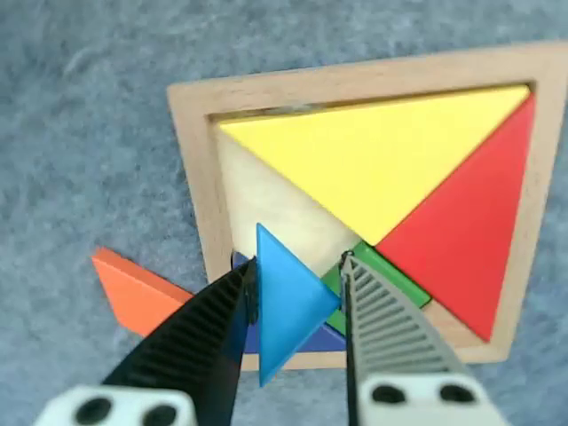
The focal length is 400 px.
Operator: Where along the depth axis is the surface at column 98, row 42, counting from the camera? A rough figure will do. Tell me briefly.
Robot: Approximately 127mm.
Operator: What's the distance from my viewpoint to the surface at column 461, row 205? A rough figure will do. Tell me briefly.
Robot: Looks like 138mm.
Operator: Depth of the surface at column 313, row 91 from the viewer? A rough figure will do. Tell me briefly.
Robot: Maybe 123mm.
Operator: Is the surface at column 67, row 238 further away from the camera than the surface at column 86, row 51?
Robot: yes
